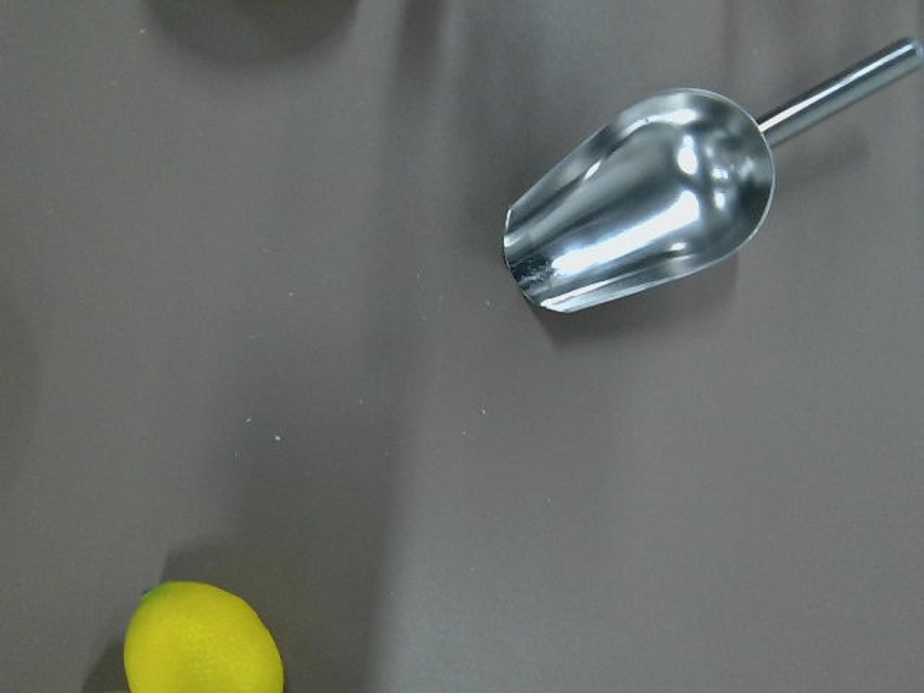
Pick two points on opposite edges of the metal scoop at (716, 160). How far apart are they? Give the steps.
True size ≈ 8.7 cm
Endpoints: (681, 89), (753, 233)
Apparent size = sqrt((753 - 681)^2 + (233 - 89)^2) = 161 px
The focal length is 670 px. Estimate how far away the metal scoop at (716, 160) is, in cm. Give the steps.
Distance = focal length * true size / apparent size = 670 * 8.7 / 161 = 36.2 cm
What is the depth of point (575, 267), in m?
0.37
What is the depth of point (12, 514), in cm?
37.7
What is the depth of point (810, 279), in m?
0.39
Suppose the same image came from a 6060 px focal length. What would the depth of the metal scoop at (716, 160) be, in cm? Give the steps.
Distance = focal length * true size / apparent size = 6060 * 8.7 / 161 = 327.5 cm
